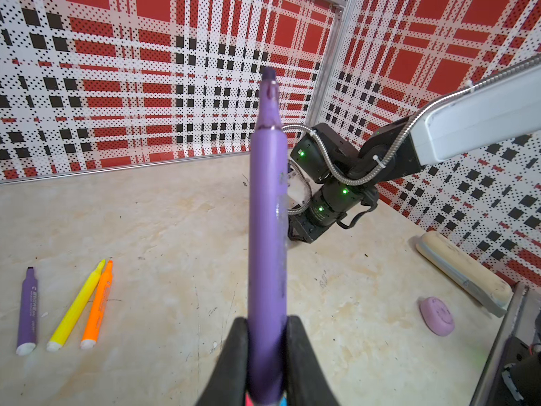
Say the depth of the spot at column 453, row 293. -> 18.8 in.
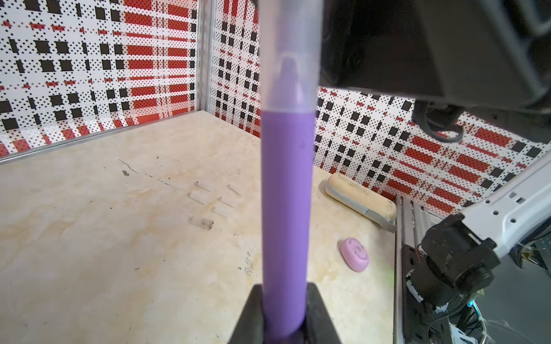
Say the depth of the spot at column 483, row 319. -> 14.3 in.
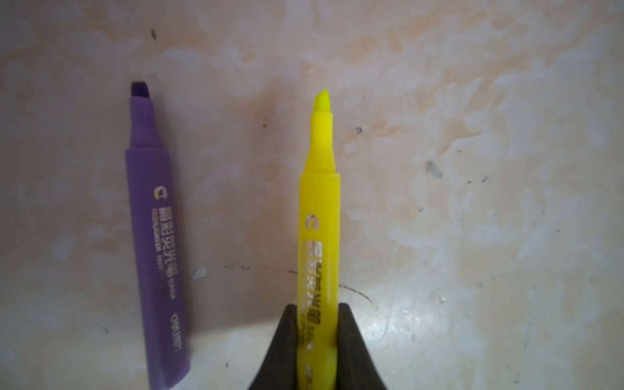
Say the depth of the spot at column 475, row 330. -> 4.9 in.
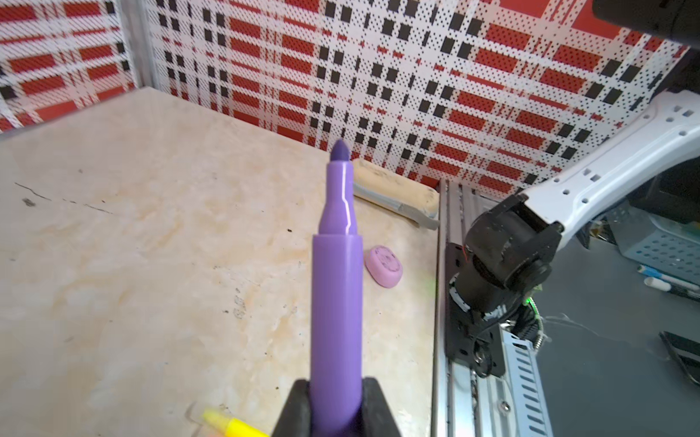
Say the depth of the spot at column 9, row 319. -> 10.2 in.
